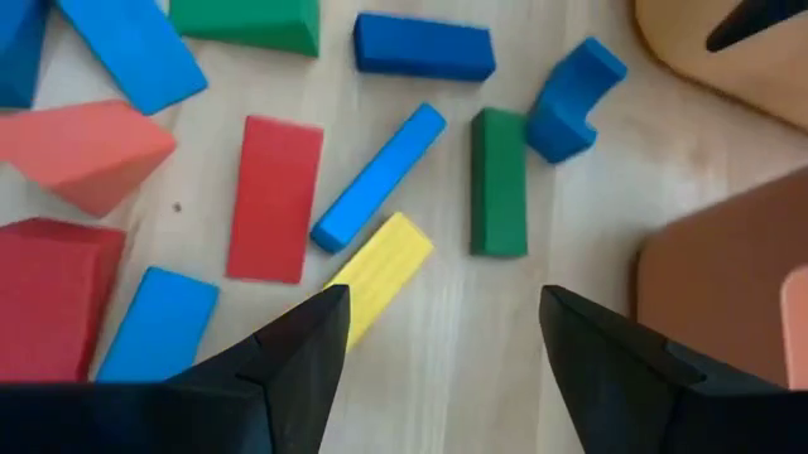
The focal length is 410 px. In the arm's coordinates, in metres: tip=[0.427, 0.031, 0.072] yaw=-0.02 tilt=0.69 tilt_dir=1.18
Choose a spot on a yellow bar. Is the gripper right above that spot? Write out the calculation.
Yellow bar: pixel (383, 274)
Where the gripper would land: (388, 312)
Offset right in the picture ~ -0.003 m
Offset up in the picture ~ 0.016 m
Picture right, in the arm's axes = (cos(yaw), sin(yaw)) = (cos(-0.02), sin(-0.02)) = (1.000, -0.020)
Picture up, in the arm's axes = (-sin(yaw), cos(yaw)) = (0.020, 1.000)
Move = offset right * picture right + offset up * picture up = -0.003 * (1.000, -0.020) + 0.016 * (0.020, 1.000) = (-0.003, 0.016) m
Goal = tip + move = (0.427, 0.031) + (-0.003, 0.016) = (0.424, 0.047) m
Distance to move = sqrt((-0.003)**2 + 0.016**2) = 0.016 m
Lined up (within 0.02 m)? 0.016 < 0.02, so yes
